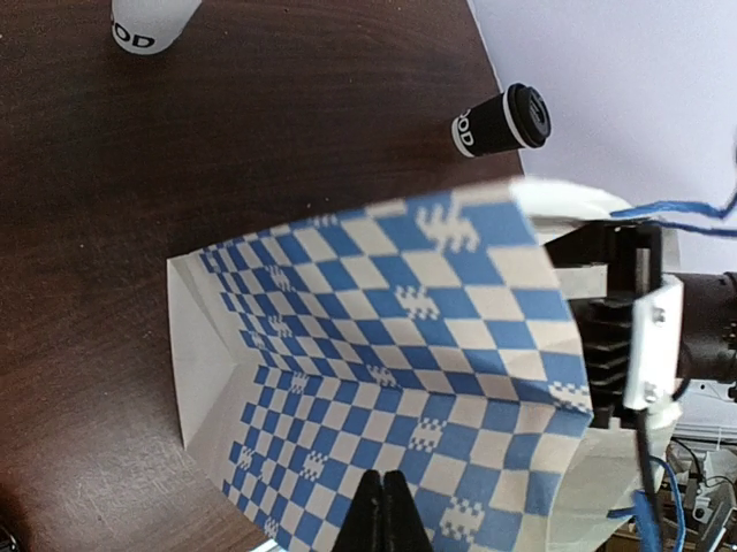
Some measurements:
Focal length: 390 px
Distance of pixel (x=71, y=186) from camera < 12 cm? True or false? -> False
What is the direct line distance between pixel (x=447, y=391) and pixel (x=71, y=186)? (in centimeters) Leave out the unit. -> 28.3
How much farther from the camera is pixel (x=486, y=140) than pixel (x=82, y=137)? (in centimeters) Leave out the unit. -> 25.3
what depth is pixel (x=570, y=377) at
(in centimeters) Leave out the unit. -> 9.0
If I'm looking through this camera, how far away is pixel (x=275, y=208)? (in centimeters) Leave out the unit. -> 32.8
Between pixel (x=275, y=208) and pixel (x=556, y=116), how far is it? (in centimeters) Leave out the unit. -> 55.2
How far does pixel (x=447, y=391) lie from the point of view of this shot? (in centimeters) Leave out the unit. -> 12.6
